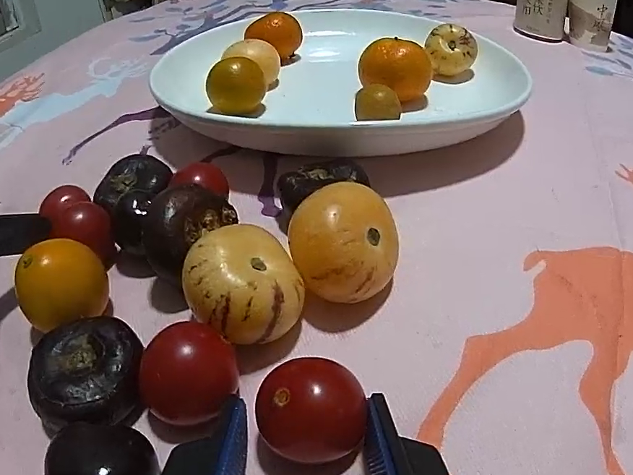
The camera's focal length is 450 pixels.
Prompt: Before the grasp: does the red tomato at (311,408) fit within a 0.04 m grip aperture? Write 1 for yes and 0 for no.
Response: 1

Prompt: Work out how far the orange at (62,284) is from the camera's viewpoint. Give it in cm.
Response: 14.0 cm.

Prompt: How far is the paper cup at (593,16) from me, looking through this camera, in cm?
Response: About 37.5 cm from the camera.

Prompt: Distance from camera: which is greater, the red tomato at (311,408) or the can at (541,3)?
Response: The can, it's more distant.

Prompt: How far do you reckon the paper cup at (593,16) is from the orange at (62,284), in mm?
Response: Somewhere around 596 mm.

